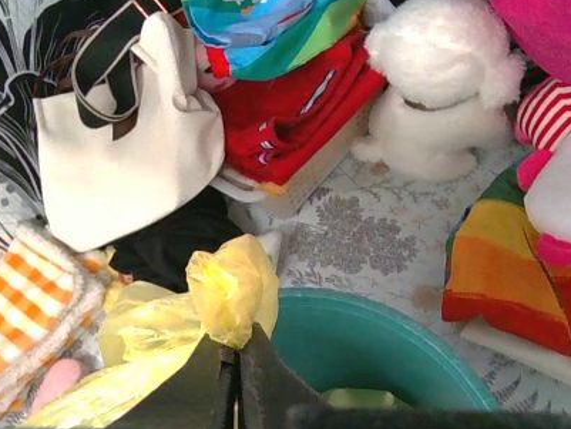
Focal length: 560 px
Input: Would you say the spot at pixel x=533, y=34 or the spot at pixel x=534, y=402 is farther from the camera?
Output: Out of the spot at pixel x=533, y=34 and the spot at pixel x=534, y=402, the one further from the camera is the spot at pixel x=534, y=402.
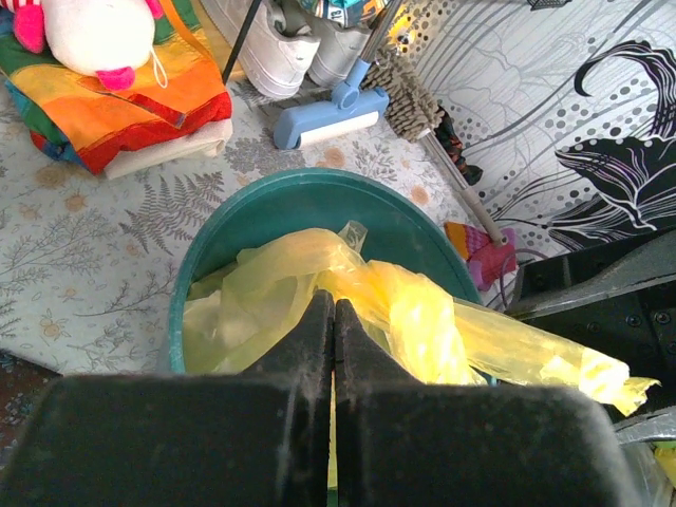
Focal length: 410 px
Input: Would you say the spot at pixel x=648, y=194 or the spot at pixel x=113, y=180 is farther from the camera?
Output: Out of the spot at pixel x=648, y=194 and the spot at pixel x=113, y=180, the one further from the camera is the spot at pixel x=648, y=194.
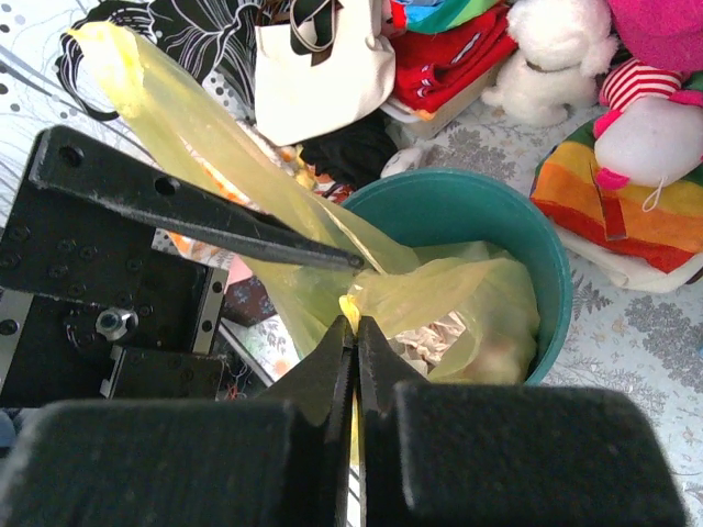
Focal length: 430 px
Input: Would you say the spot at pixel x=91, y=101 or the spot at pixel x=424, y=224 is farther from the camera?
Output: Out of the spot at pixel x=91, y=101 and the spot at pixel x=424, y=224, the one further from the camera is the spot at pixel x=91, y=101.
